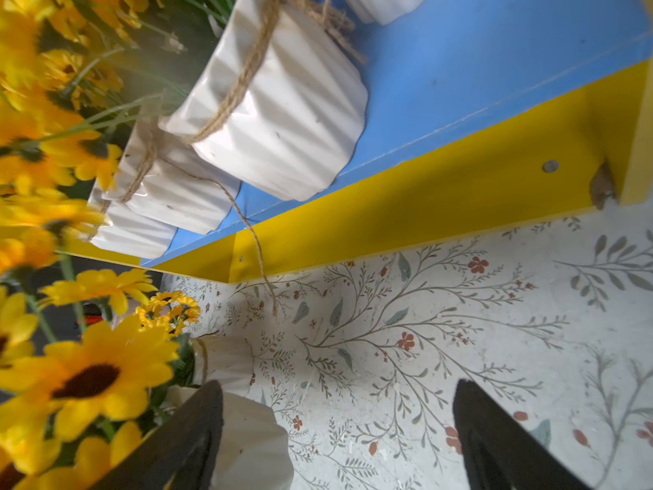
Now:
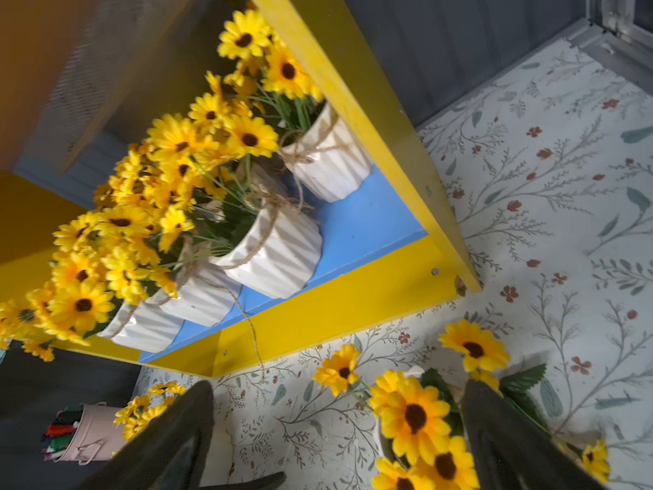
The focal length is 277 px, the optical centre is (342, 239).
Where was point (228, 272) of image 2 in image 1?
[196, 148]
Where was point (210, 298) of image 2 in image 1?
[193, 195]
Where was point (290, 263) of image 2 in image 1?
[308, 133]
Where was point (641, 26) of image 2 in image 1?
out of view
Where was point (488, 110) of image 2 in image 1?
out of view
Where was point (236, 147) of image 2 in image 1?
out of view
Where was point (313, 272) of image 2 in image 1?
[349, 157]
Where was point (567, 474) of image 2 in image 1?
on the gripper
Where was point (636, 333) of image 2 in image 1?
out of view
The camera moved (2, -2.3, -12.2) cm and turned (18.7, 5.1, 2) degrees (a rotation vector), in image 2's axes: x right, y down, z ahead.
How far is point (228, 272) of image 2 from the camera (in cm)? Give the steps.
Match in image 1: (196, 148)
Lens distortion: small
Corrected for the turn = (196, 148) rotated by (-18.7, -5.1, -2) degrees = (169, 245)
Disparity in x = 169 - 228 = -59 px
Pixels from centre = 169 - 342 = -173 px
Depth = (focal length * move right - pixels from centre * move ahead) / disparity = (277 * 2 - (-173) * (-12.2)) / (-59) = (554 - 2110.6) / (-59) = -1556.6 / (-59) = 26.4 cm
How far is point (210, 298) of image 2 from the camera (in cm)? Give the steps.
Match in image 1: (193, 195)
Lens distortion: small
Corrected for the turn = (193, 195) rotated by (-18.7, -5.1, -2) degrees = (159, 292)
Disparity in x = 159 - 210 = -51 px
Pixels from centre = 159 - 342 = -183 px
Depth = (focal length * move right - pixels from centre * move ahead) / disparity = (277 * 2 - (-183) * (-12.2)) / (-51) = (554 - 2232.6) / (-51) = -1678.6 / (-51) = 32.9 cm
